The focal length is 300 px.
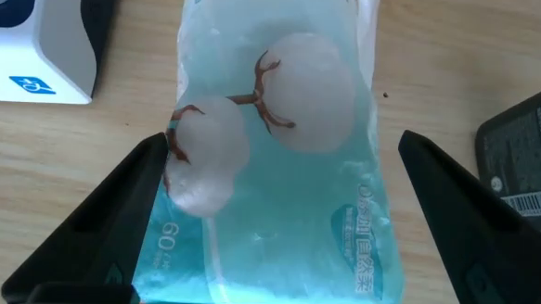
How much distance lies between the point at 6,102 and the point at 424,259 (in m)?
0.278

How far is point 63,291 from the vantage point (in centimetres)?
5.5

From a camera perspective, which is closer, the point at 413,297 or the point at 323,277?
the point at 323,277

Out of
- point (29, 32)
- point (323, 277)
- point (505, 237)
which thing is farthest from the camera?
point (29, 32)

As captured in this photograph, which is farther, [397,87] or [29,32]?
[397,87]

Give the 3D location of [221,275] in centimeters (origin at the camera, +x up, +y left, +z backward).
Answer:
(-4.5, 1.8, -11.0)

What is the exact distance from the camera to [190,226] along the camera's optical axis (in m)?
0.115

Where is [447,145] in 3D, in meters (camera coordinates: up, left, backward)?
(0.004, -0.110, -0.190)

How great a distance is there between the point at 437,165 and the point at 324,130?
0.041 meters

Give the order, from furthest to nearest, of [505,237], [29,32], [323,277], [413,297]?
[413,297] > [29,32] > [323,277] > [505,237]

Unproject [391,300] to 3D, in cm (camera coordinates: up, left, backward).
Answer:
(-5.4, -4.4, -11.1)

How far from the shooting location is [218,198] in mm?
114

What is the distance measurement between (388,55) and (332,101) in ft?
0.347

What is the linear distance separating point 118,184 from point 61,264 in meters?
0.029

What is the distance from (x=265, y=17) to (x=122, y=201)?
93 millimetres

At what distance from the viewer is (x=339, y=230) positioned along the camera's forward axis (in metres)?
0.112

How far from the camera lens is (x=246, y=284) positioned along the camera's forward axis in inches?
4.30

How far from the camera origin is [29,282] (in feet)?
0.198

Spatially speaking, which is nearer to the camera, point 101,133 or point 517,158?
point 517,158

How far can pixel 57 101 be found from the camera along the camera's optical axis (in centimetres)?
18.3

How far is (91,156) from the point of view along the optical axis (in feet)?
0.606

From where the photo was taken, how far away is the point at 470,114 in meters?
0.195
